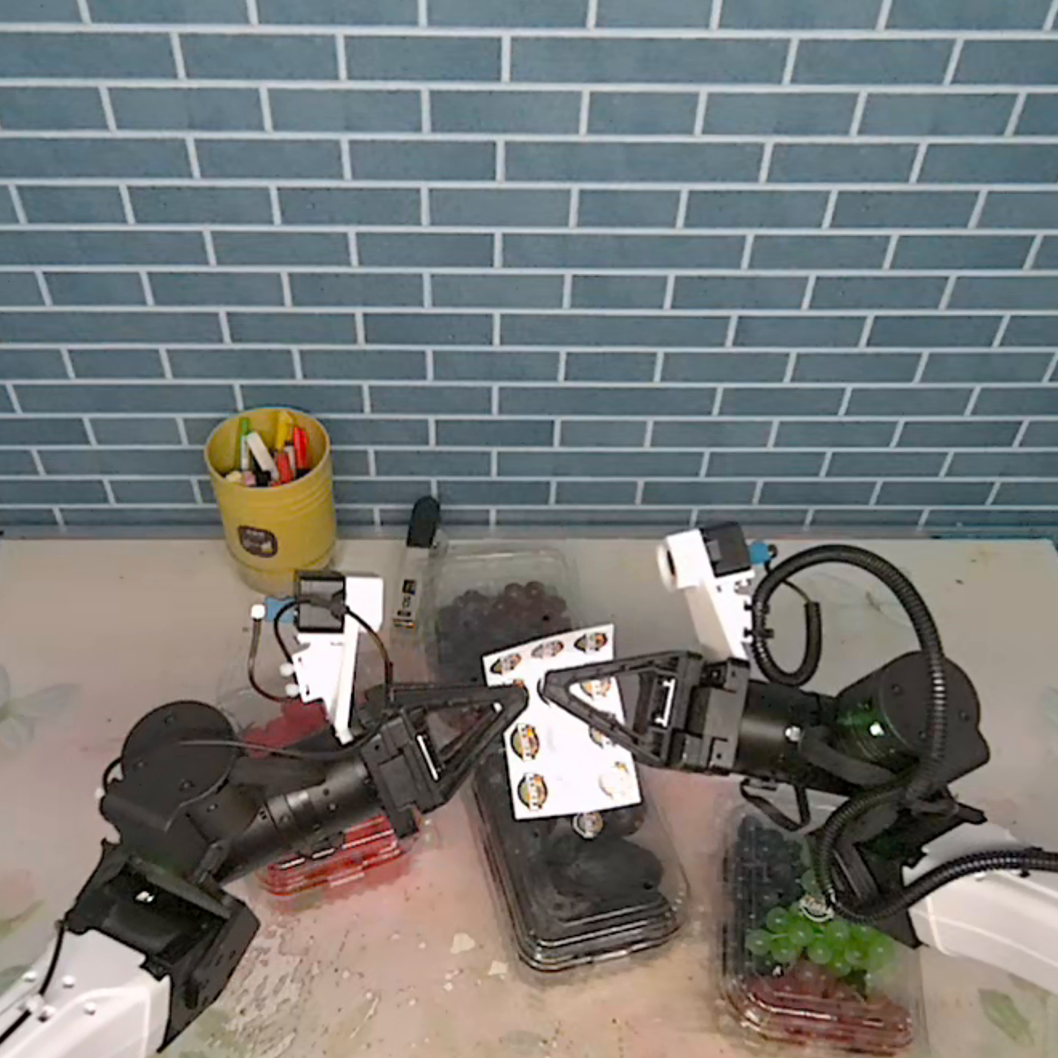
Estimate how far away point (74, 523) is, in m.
1.28
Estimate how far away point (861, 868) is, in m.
0.66
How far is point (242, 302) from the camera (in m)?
1.06
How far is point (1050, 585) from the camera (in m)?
1.21
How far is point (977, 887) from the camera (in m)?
0.60
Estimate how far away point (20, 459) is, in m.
1.20
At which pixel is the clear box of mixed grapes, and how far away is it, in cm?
(791, 970), 87.7 cm
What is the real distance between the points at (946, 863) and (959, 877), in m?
0.01
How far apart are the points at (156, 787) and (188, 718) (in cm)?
3.8
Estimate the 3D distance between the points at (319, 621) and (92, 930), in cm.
19.4
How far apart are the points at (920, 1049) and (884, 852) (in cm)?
26.6
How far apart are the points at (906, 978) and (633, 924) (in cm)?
21.0
